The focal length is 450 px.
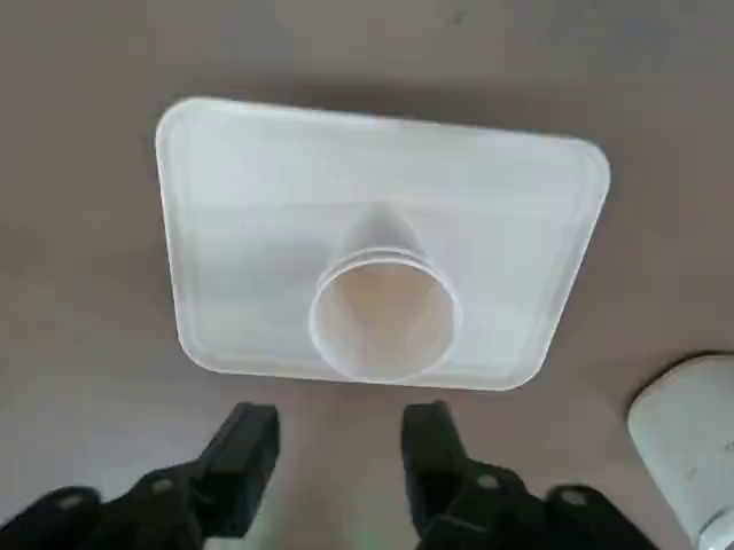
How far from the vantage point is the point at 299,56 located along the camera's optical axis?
10.59 inches

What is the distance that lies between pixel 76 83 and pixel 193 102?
0.073 m

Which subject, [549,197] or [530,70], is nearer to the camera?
[530,70]

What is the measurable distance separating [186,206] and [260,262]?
65 millimetres

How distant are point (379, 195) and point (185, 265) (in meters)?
0.155

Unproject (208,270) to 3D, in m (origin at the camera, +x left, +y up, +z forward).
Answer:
(0.123, 0.007, 0.336)

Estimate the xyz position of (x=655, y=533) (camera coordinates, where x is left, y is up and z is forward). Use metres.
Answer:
(-0.334, -0.298, 0.516)

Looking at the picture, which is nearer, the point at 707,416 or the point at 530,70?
the point at 530,70

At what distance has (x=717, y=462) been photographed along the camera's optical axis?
0.320 m

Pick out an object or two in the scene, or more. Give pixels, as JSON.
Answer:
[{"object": "cups", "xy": [383, 319]}]

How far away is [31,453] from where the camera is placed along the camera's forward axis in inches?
17.03

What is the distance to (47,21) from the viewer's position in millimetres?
258

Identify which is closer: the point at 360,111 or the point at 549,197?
the point at 360,111

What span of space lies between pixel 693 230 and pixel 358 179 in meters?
0.253

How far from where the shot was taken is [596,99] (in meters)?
0.284

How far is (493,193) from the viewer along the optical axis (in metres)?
0.310

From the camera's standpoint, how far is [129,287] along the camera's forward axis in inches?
13.56

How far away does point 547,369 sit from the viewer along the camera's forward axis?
0.392 meters
